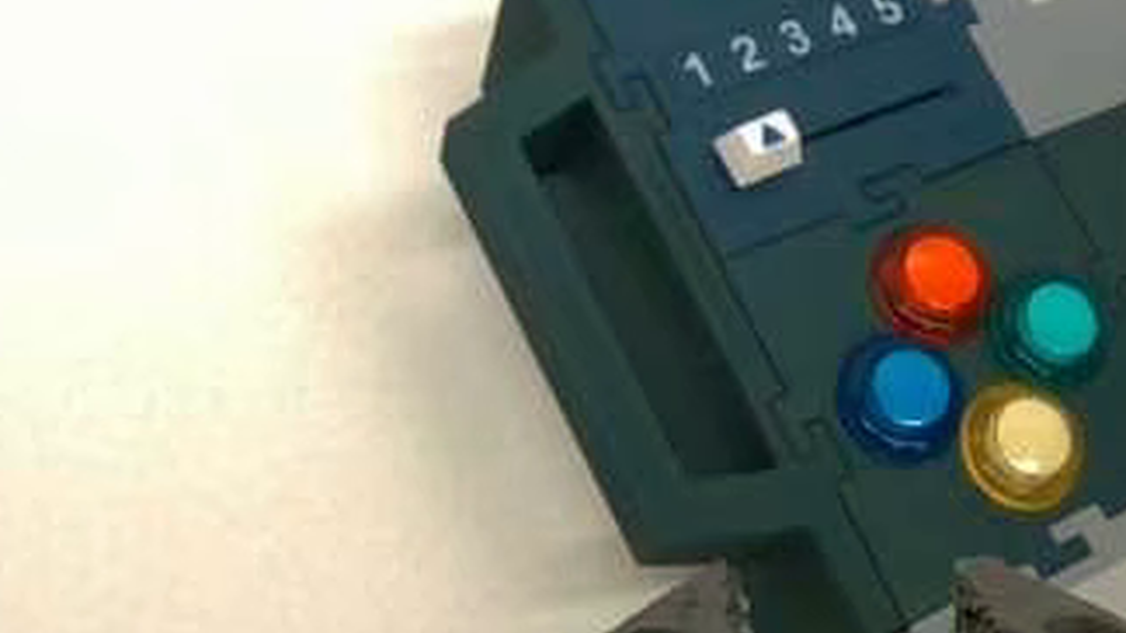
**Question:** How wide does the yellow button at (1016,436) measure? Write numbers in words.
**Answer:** Three centimetres.

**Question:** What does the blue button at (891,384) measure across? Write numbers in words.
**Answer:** Three centimetres.

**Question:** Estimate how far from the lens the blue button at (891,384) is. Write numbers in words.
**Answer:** Thirty-six centimetres.

